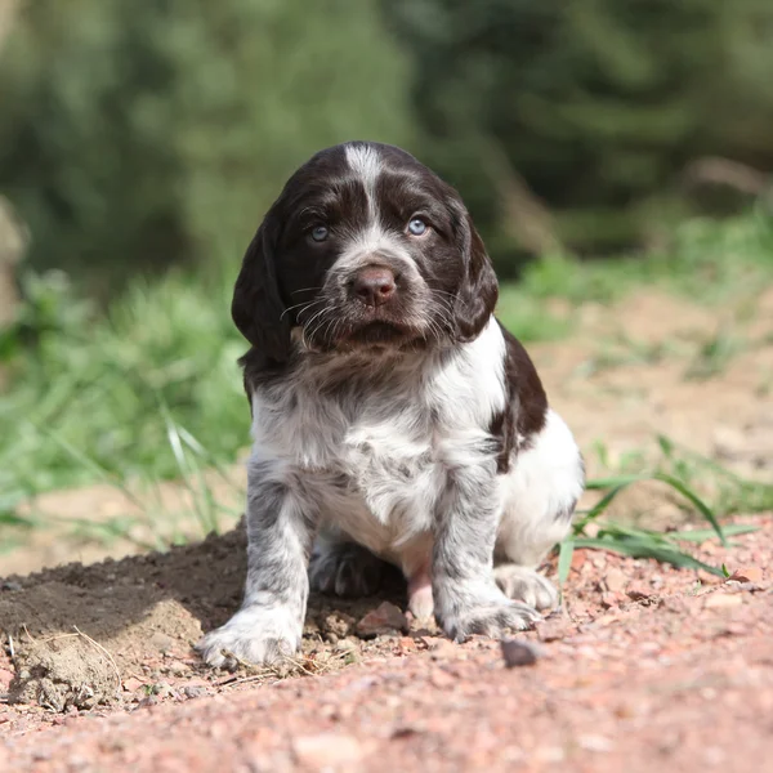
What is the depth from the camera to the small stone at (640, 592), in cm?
431.4
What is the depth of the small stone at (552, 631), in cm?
324.6
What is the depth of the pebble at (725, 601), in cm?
320.5
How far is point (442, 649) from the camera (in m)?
3.276
